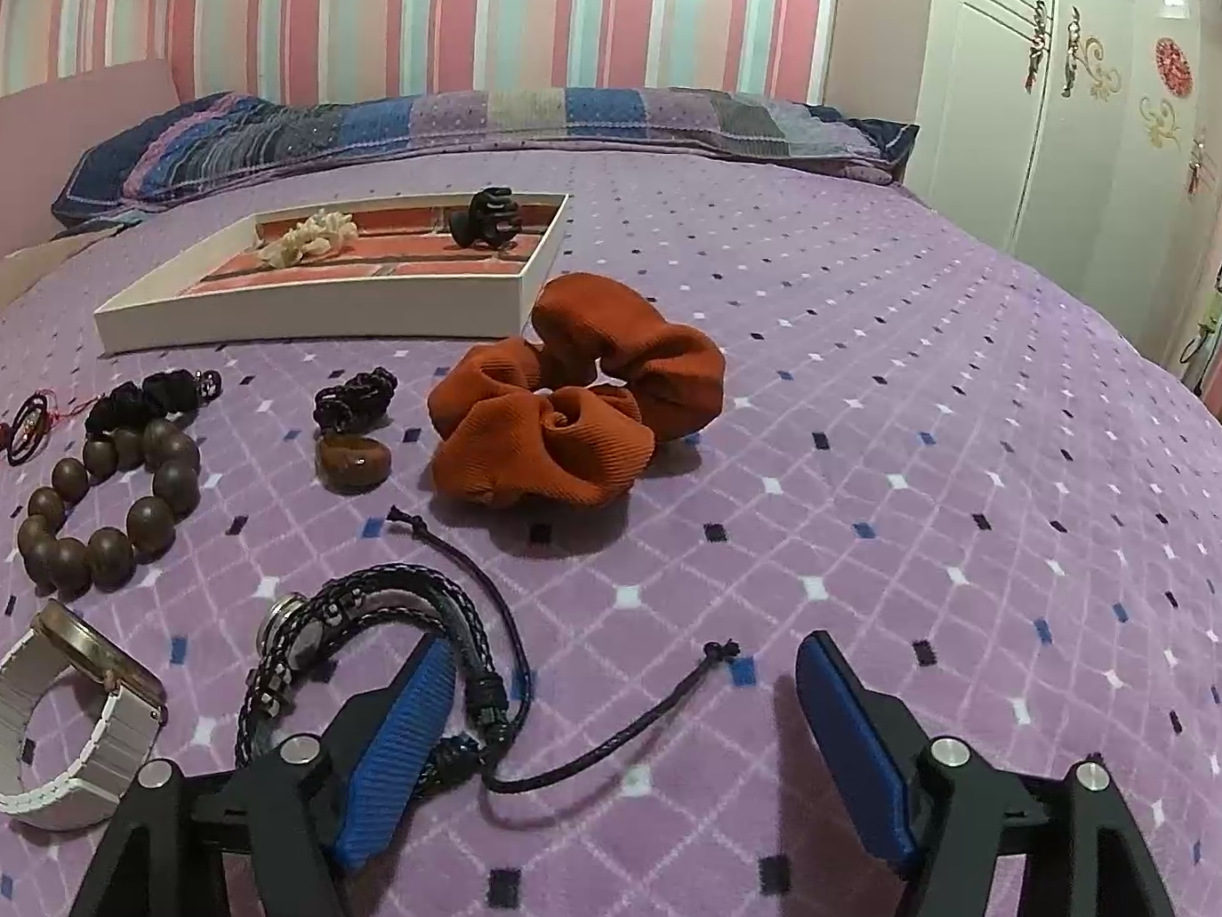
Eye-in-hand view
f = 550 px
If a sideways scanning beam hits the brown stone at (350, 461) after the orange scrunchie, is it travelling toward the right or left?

Left

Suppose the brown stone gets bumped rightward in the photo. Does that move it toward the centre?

Yes

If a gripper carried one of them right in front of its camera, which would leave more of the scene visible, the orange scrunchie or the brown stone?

The brown stone

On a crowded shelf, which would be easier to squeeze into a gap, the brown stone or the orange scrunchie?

The brown stone

